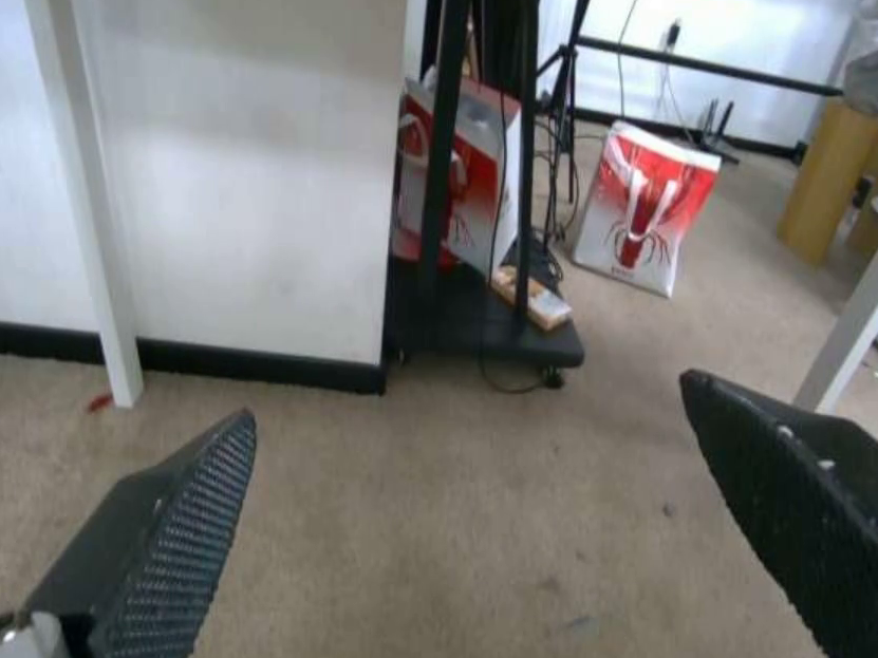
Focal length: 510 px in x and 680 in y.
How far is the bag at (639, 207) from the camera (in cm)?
130.0
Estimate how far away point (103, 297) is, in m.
0.767
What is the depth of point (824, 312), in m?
1.563
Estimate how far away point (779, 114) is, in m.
2.812
